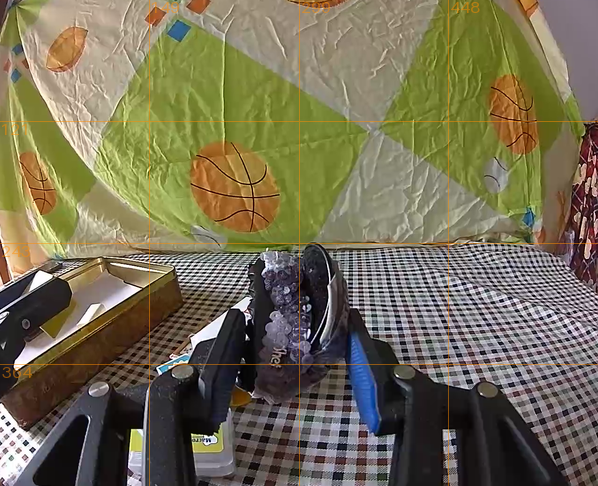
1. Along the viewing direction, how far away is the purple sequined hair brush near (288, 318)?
11.0 cm
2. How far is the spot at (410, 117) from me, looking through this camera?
42.6 cm
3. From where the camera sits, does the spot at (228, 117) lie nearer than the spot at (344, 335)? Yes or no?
no
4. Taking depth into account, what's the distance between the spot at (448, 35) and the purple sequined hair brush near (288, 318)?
55.7 cm
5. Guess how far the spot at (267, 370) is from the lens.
9.8 cm
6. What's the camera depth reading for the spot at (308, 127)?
43.9 cm
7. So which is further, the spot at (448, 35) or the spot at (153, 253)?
the spot at (153, 253)
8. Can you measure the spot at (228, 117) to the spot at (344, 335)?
43.0 cm
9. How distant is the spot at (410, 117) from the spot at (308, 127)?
17.5 cm
